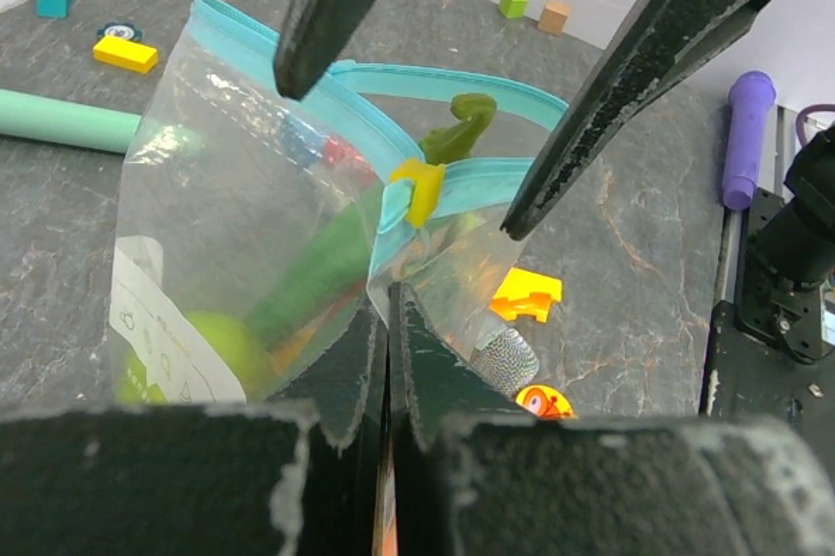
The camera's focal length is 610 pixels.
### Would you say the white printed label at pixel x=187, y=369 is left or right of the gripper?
left

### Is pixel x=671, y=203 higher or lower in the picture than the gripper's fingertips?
higher

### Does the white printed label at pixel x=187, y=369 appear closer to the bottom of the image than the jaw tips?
yes

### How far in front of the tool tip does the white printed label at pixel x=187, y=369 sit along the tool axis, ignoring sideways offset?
0.014m

